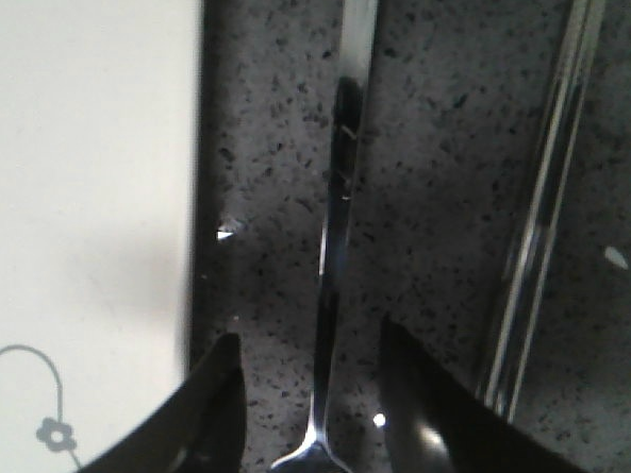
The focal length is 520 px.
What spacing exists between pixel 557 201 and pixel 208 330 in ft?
0.328

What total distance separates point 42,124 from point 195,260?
54 mm

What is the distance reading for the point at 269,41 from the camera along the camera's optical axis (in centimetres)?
13.2

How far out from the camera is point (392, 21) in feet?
0.426

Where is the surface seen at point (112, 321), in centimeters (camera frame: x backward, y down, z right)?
(-14.8, 2.4, -5.8)

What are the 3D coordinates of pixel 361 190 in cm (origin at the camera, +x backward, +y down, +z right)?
(-13.9, -1.2, 1.2)

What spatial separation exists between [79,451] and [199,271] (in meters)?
0.068

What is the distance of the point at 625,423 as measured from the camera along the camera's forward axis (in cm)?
15.0

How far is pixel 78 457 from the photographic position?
158mm

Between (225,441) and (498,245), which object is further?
(498,245)

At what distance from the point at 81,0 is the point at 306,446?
5.29 inches

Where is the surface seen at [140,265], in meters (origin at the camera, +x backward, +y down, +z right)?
(-0.144, 0.008, -0.048)

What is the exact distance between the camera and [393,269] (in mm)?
143

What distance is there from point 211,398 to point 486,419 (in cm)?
4.2

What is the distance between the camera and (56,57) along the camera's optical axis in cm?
13.3

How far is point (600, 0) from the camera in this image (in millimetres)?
127

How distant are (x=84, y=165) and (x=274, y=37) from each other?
61mm

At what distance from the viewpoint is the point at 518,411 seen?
15.0cm

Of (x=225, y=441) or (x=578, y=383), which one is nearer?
(x=225, y=441)

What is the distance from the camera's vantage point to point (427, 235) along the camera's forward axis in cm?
14.1
